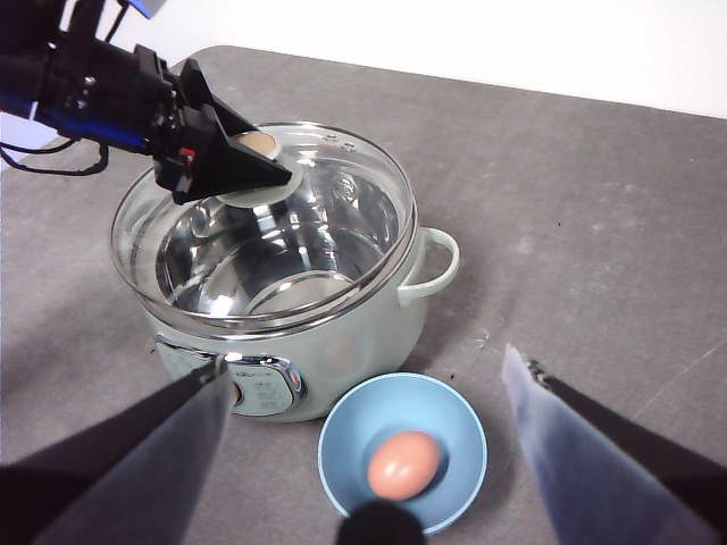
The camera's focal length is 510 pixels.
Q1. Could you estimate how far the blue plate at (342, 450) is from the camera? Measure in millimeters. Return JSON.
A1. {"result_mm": 396}

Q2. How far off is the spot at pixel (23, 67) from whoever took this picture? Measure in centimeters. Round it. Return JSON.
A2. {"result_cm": 28}

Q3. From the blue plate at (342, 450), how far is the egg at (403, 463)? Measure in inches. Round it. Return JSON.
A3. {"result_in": 2}

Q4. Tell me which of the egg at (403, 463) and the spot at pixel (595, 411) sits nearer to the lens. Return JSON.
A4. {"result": "spot at pixel (595, 411)"}

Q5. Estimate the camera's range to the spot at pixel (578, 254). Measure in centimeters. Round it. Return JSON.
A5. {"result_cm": 54}

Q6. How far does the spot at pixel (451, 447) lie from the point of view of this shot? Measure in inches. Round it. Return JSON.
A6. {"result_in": 16}

